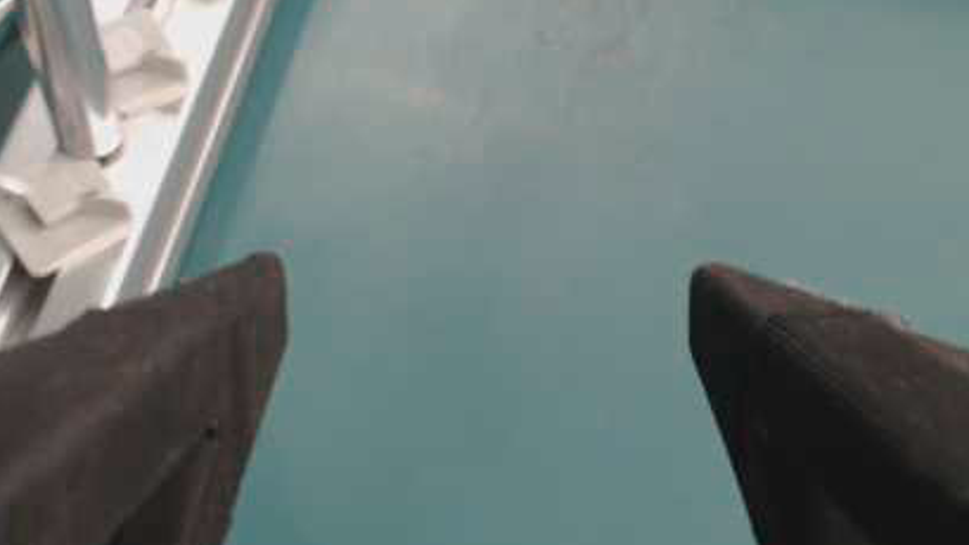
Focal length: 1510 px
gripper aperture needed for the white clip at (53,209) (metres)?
0.020 m
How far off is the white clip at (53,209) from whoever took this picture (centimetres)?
25.4 cm
